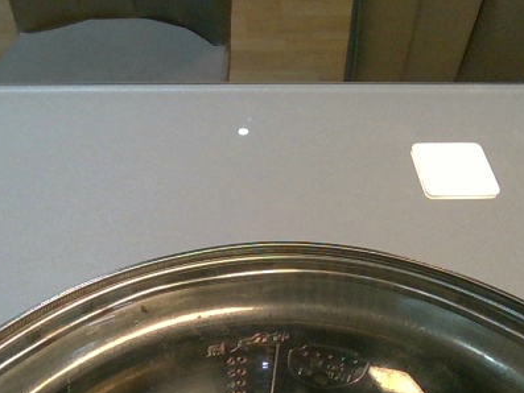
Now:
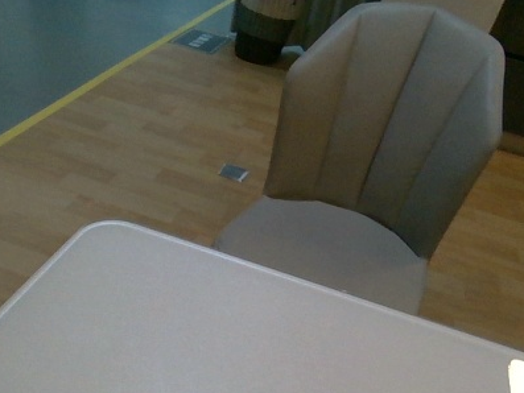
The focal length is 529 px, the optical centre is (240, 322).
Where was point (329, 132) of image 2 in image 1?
out of view
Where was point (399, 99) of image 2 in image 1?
out of view
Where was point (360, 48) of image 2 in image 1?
out of view
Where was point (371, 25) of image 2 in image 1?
out of view
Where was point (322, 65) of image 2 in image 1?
out of view
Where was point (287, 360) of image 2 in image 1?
out of view
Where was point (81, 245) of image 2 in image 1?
out of view
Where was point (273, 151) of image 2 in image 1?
out of view
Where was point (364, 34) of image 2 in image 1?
out of view
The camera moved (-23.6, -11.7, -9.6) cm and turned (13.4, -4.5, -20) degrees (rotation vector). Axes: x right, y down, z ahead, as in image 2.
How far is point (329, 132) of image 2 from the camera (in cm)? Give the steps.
Same point in image 1: out of view, so can't triangulate
Estimated depth ≈ 125.9 cm
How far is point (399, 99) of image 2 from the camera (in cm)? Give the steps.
Same point in image 1: out of view, so can't triangulate
Estimated depth ≈ 119.6 cm
